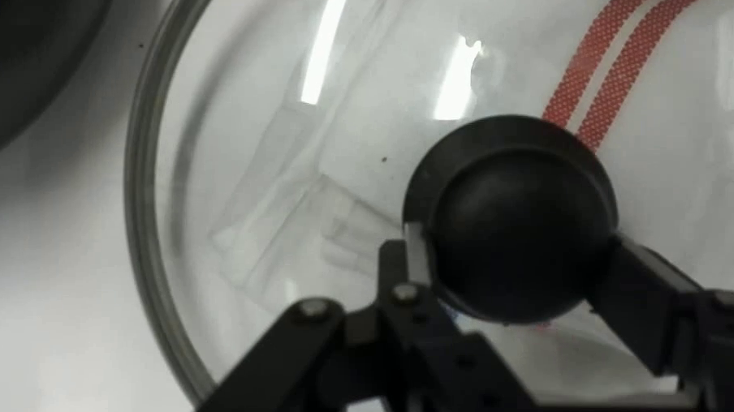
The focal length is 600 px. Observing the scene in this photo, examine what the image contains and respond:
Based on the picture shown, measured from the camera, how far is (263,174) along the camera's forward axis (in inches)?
9.13

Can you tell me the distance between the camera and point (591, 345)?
235 mm

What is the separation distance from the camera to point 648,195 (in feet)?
0.75

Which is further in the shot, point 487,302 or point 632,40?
point 632,40

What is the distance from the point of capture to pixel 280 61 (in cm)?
23.4

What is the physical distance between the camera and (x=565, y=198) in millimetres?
153

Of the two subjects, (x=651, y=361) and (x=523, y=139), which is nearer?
(x=651, y=361)

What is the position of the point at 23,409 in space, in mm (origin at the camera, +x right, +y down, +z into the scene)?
(-140, 83, 254)

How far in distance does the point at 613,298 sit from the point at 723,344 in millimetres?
54

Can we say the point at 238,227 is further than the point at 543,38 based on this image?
Yes

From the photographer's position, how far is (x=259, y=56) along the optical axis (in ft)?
0.77

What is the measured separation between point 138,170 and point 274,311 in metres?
0.08

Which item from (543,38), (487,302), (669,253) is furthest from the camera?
(669,253)

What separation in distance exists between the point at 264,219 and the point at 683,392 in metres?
0.16

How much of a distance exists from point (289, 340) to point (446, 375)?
0.03 metres

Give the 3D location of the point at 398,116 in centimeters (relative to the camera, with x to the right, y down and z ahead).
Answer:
(1.1, -3.1, 20.6)

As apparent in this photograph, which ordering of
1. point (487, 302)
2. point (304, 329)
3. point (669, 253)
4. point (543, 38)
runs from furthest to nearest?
1. point (669, 253)
2. point (543, 38)
3. point (487, 302)
4. point (304, 329)

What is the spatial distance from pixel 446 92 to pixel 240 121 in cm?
8.1

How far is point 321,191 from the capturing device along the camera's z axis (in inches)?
8.84

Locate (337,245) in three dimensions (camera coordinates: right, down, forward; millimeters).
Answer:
(-11, 15, 233)

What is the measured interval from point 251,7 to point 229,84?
0.109 feet

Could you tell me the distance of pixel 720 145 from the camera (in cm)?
22.5

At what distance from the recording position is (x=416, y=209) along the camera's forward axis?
17.2cm
